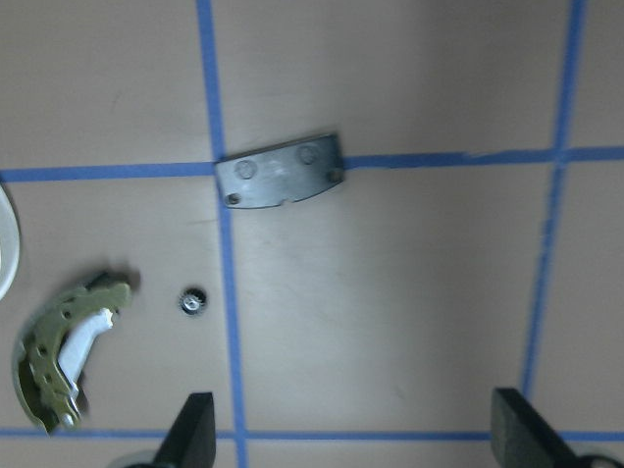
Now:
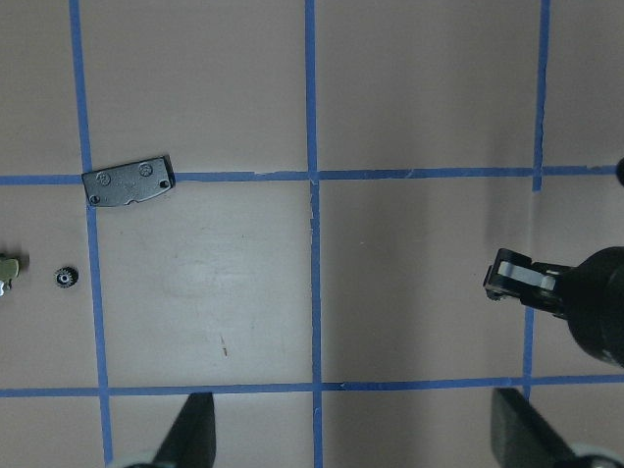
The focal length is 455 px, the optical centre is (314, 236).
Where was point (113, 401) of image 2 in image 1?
[252, 446]
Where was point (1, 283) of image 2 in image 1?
[108, 312]
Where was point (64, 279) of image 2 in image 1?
[189, 304]
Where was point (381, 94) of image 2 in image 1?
out of view
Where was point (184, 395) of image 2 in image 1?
[345, 442]
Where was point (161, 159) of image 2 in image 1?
[329, 139]
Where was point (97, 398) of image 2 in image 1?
[232, 442]
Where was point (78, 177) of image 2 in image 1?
[208, 166]
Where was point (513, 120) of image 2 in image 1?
out of view
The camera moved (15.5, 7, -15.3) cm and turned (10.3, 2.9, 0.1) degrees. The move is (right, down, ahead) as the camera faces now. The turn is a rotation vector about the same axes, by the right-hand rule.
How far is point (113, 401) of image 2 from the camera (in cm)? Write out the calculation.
Match in image 1: (252, 446)
Lens distortion: small
With the camera's turn undone = (252, 446) rotated by (-10.3, -2.9, -0.1) degrees = (221, 558)
Disparity in y = 558 − 401 = 157 px
Pixels from centre = 558 − 236 = 322 px
Depth = (focal length × move down − pixels from centre × move ahead) ÷ disparity = (455 × 7 − 322 × (-15.3)) ÷ 157 = (3185 − (-4926.6)) ÷ 157 = 8111.6 ÷ 157 = 51.7 cm
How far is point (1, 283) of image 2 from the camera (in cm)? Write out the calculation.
Match in image 1: (108, 312)
Lens distortion: small
With the camera's turn undone = (108, 312) rotated by (-10.3, -2.9, -0.1) degrees = (69, 403)
Disparity in y = 403 − 283 = 120 px
Pixels from centre = 403 − 236 = 167 px
Depth = (focal length × move down − pixels from centre × move ahead) ÷ disparity = (455 × 7 − 167 × (-15.3)) ÷ 120 = (3185 − (-2555.1)) ÷ 120 = 5740.1 ÷ 120 = 47.8 cm
